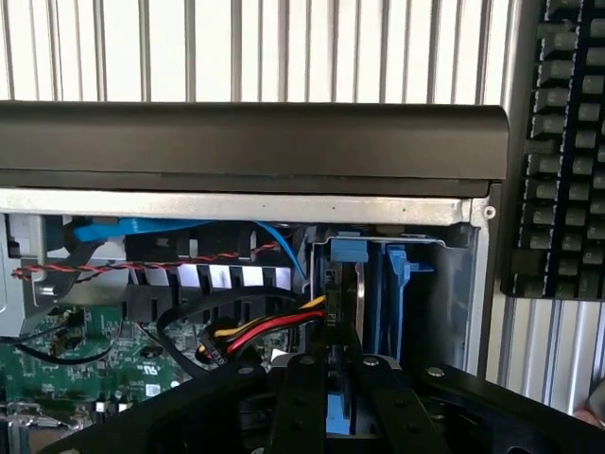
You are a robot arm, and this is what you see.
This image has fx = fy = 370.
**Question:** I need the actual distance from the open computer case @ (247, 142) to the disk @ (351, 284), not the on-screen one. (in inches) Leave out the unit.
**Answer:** 3.1

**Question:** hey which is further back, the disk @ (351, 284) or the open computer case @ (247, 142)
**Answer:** disk

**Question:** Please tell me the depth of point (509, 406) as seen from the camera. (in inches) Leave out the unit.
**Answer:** 3.3

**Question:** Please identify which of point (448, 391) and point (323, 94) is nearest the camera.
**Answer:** point (448, 391)

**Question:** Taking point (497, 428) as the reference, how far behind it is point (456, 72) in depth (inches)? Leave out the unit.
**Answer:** 8.9

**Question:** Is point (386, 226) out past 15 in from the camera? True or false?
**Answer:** False

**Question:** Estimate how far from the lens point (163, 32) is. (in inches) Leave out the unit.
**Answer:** 12.5

